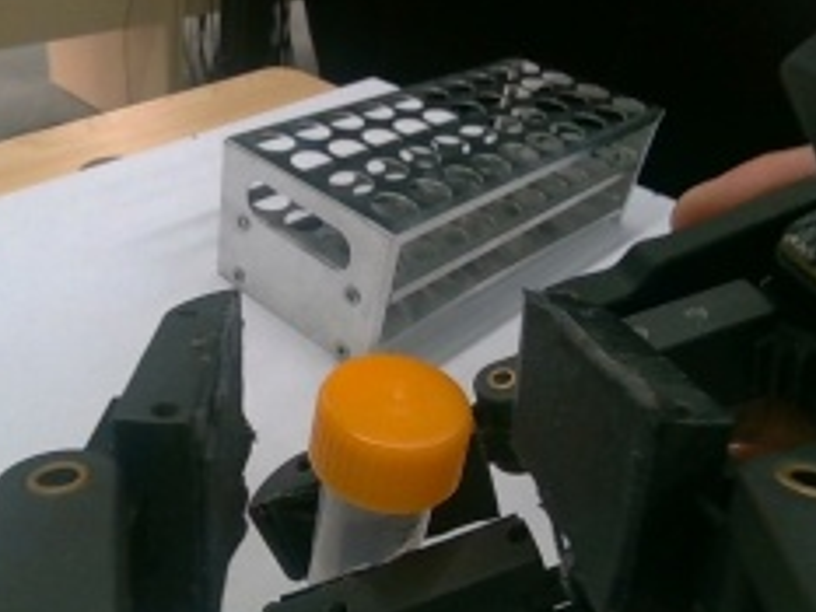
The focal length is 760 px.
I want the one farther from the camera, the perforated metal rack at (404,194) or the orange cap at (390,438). the perforated metal rack
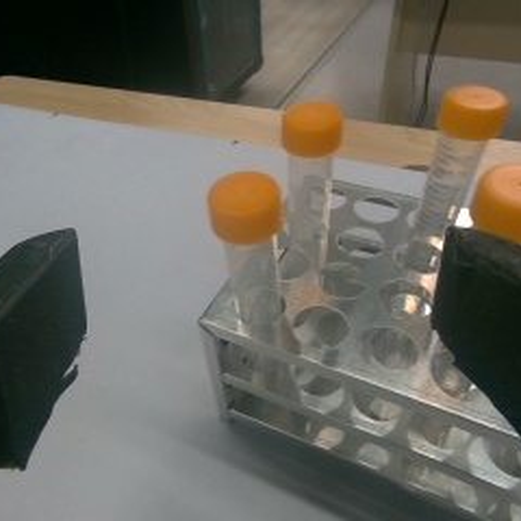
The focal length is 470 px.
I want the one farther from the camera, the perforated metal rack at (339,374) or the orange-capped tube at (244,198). the perforated metal rack
